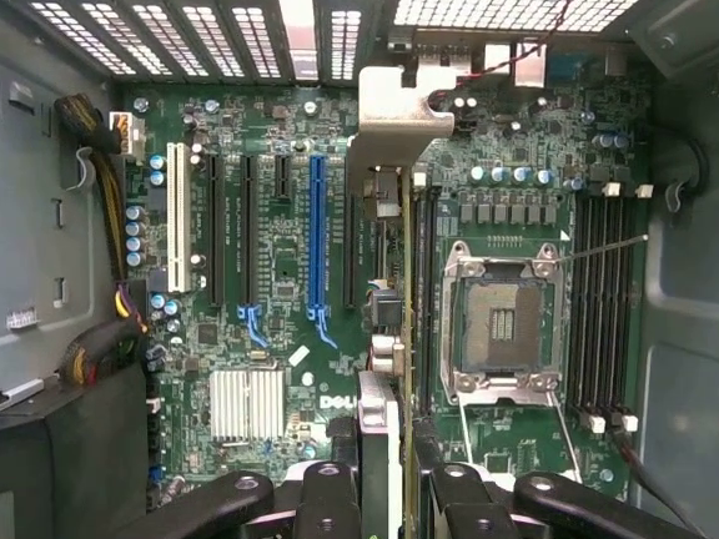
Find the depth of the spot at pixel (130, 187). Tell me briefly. Its depth is about 29.7cm.
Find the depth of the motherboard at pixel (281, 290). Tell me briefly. Its depth is about 30.3cm.
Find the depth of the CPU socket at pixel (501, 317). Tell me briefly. Its depth is about 31.0cm.
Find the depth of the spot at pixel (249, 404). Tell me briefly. Its depth is about 29.9cm.
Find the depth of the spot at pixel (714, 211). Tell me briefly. Its depth is about 26.4cm.
